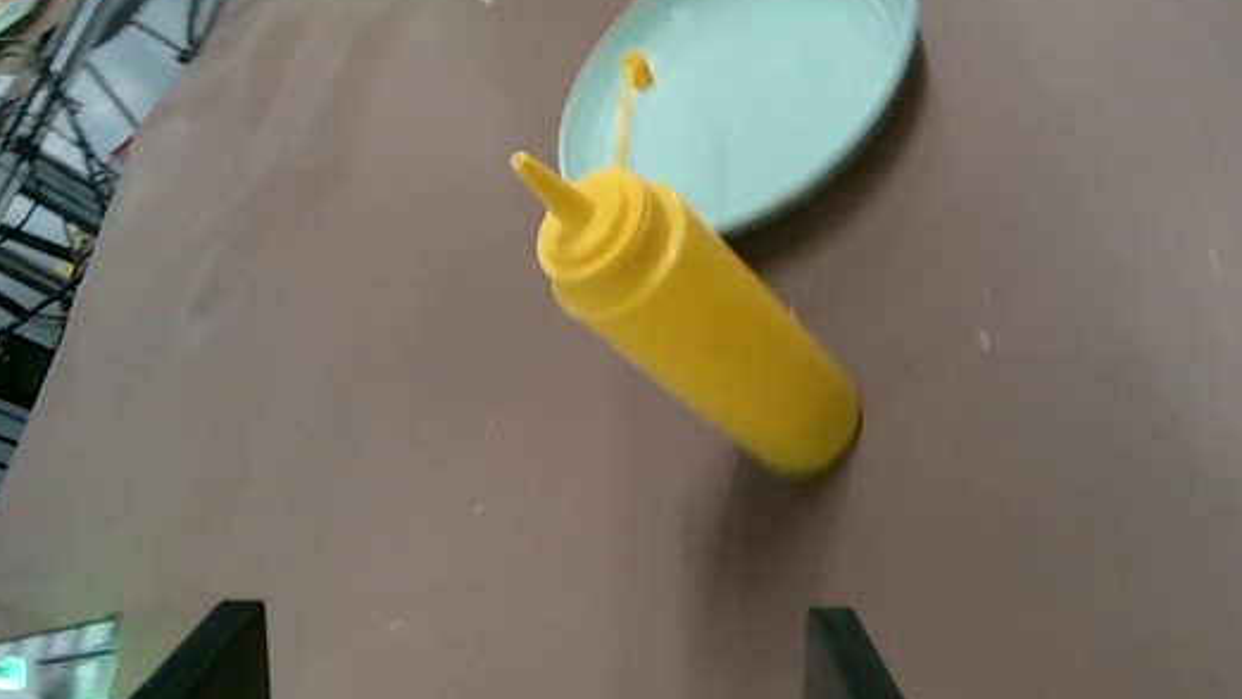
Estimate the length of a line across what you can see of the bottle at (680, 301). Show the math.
Physical size ≈ 4.5 cm
Edges: (627, 355), (731, 251)
Size in pixels = √((731 − 627)² + (355 − 251)²) = 147 px
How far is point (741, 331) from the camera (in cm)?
28.5
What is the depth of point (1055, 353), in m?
0.320
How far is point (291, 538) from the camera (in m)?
0.513
